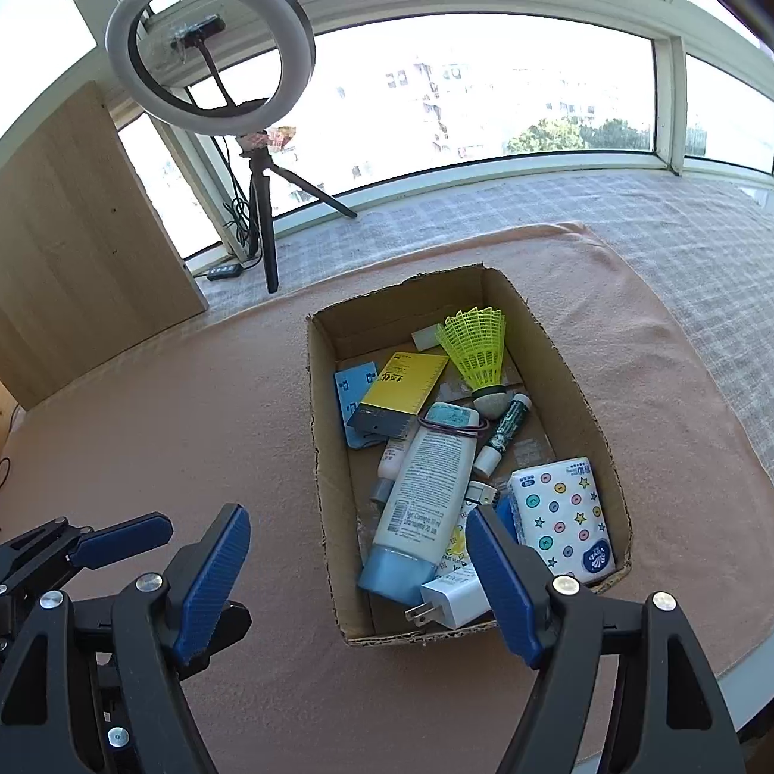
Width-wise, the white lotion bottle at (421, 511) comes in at 0.046 m.
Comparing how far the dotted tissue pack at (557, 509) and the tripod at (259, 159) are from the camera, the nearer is the dotted tissue pack.
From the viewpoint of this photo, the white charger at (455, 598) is 0.167 m away.
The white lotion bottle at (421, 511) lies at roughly 0.219 m from the camera.
